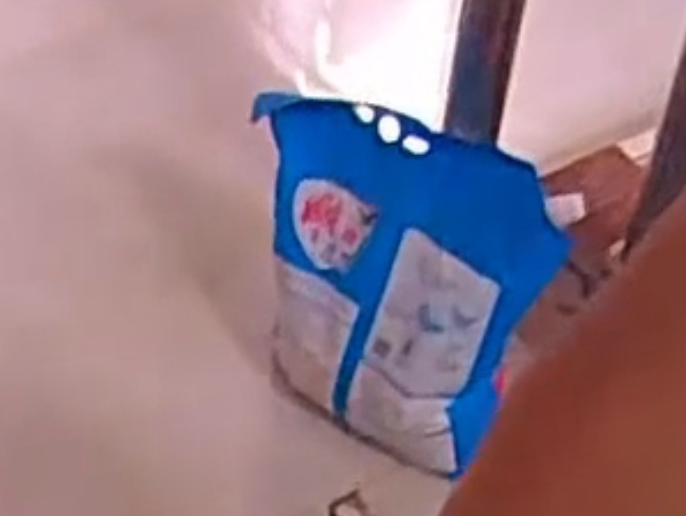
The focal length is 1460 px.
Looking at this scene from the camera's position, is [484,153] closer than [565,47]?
Yes

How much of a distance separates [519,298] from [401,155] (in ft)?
0.54

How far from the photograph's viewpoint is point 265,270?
164.5cm

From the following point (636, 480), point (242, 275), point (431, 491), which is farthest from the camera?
point (242, 275)

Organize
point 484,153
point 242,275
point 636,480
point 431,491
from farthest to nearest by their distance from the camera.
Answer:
point 242,275 → point 431,491 → point 484,153 → point 636,480

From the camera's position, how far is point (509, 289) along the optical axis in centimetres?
130.5

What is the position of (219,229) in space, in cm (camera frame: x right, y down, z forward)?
(-14.9, -3.5, 177.7)

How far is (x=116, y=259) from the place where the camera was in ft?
5.75

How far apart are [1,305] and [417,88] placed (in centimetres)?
140.3

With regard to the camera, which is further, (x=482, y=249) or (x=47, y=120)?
(x=47, y=120)

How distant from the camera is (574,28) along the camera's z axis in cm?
171.6

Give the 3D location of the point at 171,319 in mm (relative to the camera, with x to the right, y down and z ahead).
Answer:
(-185, 66, 1583)

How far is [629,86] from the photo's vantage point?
177.6 centimetres

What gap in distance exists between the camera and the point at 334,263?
137.3 cm

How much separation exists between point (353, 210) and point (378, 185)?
0.04 meters

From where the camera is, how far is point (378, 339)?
4.479ft

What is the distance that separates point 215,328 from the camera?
5.151ft

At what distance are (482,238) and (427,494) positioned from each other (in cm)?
27.0

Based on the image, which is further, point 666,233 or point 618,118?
point 618,118

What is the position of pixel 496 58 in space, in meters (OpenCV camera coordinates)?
(0.135, -0.176, 1.286)

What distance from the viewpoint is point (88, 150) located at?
5.863ft

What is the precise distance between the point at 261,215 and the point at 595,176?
46.8 centimetres

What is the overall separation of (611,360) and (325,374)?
3.520 ft
